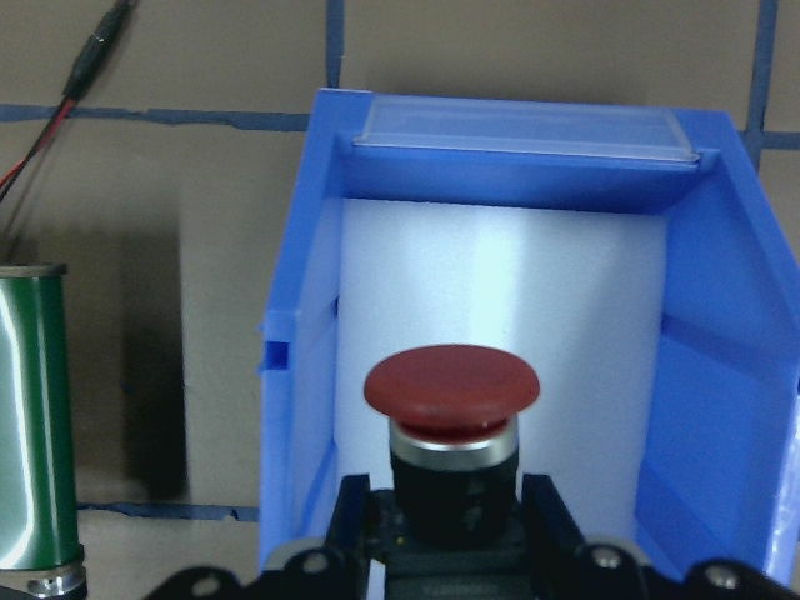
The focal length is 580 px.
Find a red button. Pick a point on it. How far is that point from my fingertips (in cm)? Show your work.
Where the fingertips would meet: at (445, 510), depth ≈ 16.0 cm
Red button: at (431, 388), depth ≈ 13.6 cm
Forward = object depth − fingertip depth = 13.6 − 16.0 = -2.4 cm
Right of the fingertips ≈ -0.5 cm
Down from the fingertips ≈ -3.8 cm
Distance = √(forward² + right² + down²) = √((-2.4)² + (-0.5)² + (-3.8)²) = 4.5 cm
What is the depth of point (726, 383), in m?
0.25
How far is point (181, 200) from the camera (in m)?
0.33
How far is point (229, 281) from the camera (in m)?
0.34
